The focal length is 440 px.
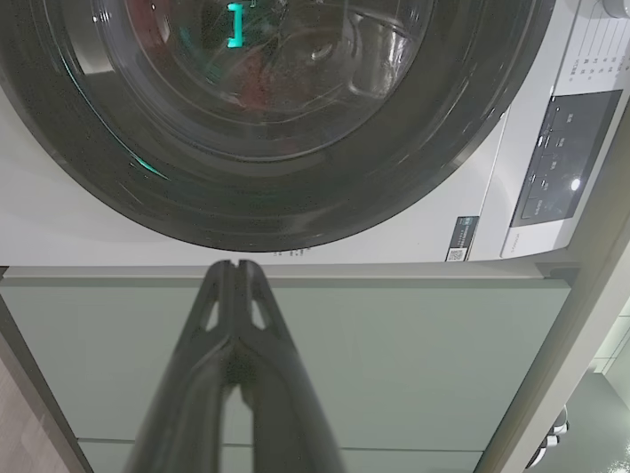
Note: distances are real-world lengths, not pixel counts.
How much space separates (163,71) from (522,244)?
1.536 feet

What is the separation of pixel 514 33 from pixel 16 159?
1.682 ft

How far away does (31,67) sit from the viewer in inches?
13.97

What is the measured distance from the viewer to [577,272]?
0.616 metres

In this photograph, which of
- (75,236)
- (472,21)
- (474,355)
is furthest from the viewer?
(474,355)

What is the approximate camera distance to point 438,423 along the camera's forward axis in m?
0.788

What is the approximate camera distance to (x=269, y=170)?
0.477 meters

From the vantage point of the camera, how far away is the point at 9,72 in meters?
0.353

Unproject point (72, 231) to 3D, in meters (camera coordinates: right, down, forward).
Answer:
(-0.300, -0.006, 0.502)

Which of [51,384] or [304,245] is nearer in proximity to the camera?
[304,245]

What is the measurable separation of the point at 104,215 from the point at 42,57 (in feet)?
0.636

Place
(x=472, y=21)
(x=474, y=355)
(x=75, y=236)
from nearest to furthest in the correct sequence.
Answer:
(x=472, y=21)
(x=75, y=236)
(x=474, y=355)

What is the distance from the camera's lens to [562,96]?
46.3cm

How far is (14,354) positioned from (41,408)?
22.4cm

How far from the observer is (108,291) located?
570 millimetres

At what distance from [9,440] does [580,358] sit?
0.953m

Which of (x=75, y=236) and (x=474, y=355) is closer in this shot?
(x=75, y=236)

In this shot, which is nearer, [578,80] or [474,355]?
[578,80]

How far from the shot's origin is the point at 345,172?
466mm

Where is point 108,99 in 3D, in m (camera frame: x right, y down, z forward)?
(-0.198, -0.133, 0.391)

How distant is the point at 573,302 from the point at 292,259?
385 millimetres

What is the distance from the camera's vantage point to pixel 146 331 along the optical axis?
0.617 m

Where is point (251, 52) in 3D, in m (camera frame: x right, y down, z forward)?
(-0.062, -0.182, 0.418)
